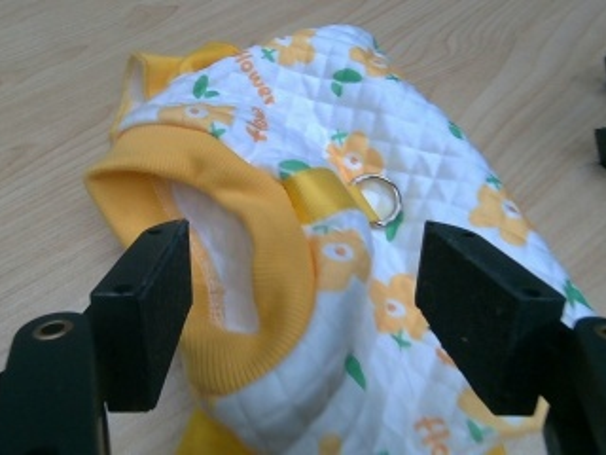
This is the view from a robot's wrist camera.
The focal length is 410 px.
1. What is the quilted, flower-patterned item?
a small garment
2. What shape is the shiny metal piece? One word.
circular
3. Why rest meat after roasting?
to keep it juicy
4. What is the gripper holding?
nothing
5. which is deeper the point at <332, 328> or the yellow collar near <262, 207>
The yellow collar near <262, 207>
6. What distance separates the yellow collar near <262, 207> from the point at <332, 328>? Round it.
Roughly 0.05 m
